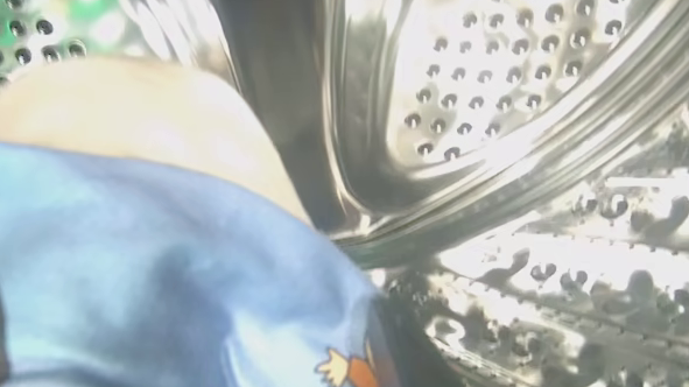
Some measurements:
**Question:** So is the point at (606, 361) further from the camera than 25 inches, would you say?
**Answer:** no

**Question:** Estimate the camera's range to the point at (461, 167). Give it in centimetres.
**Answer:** 36.2 centimetres

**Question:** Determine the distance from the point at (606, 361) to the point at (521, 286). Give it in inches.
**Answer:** 2.4 inches

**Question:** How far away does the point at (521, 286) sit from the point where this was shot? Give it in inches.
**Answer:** 12.6 inches

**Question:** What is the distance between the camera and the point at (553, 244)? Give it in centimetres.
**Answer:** 32.7 centimetres

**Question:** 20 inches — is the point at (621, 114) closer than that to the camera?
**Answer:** yes

